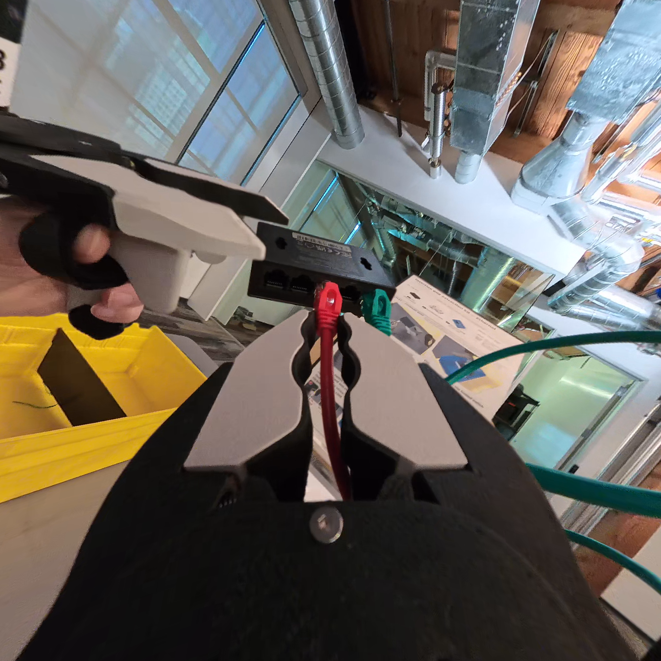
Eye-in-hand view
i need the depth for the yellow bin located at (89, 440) 29.1 centimetres
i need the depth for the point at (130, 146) 229.8 centimetres
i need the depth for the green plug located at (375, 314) 15.1 centimetres
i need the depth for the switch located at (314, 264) 15.3 centimetres
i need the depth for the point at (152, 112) 228.6 centimetres
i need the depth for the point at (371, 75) 316.8 centimetres
